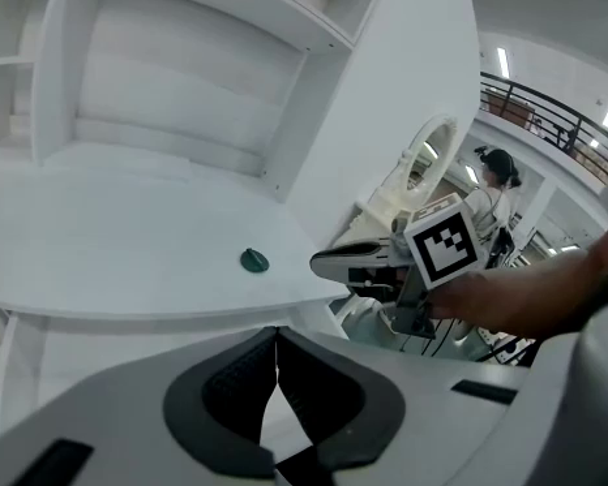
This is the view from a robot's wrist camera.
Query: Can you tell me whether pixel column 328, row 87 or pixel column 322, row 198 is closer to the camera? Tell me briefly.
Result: Pixel column 328, row 87, I think.
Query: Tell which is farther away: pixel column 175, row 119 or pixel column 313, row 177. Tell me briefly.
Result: pixel column 313, row 177
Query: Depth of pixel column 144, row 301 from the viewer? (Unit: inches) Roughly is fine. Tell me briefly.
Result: 8 inches.
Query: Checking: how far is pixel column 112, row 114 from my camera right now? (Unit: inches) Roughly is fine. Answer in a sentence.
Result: It's roughly 14 inches from the lens.
